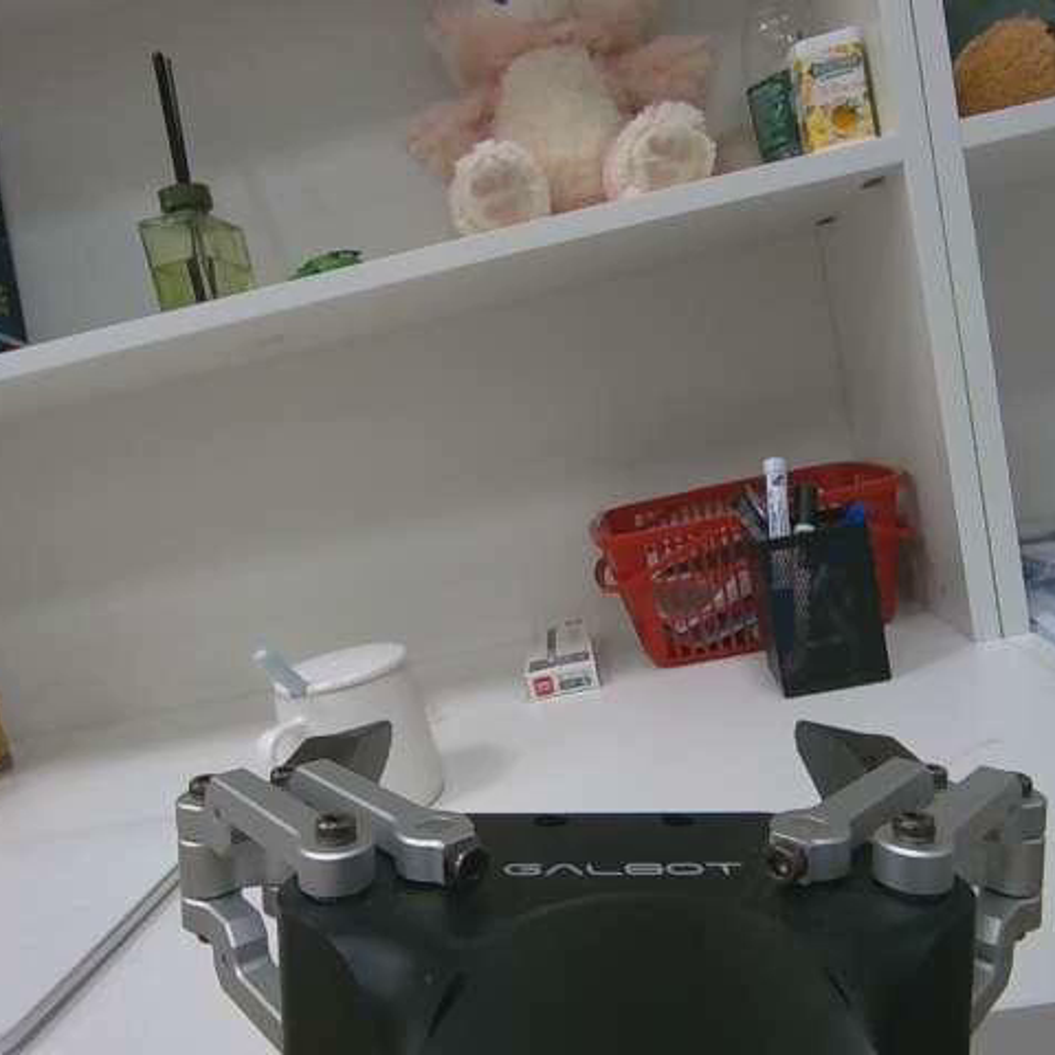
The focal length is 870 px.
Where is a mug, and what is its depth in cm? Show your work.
Pixel: (359, 686)
Opposite edges: (276, 692), (430, 728)
Size in the image = sqrt((430 - 276)^2 + (728 - 692)^2) = 158 px
Physical size: about 9.5 cm
Distance from the camera = focal length * physical size / size in the image = 870 * 9.5 / 158 = 52.3 cm
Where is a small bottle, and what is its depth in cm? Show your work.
Pixel: (198, 253)
Opposite edges: (145, 254), (241, 229)
Size in the image = sqrt((241 - 145)^2 + (254 - 229)^2) = 99 px
Physical size: about 8.1 cm
Distance from the camera = focal length * physical size / size in the image = 870 * 8.1 / 99 = 71.2 cm
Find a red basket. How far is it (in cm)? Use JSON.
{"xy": [671, 550], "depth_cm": 65.4}
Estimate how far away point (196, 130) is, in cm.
80.3
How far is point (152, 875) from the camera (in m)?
0.489
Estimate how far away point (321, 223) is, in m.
0.811
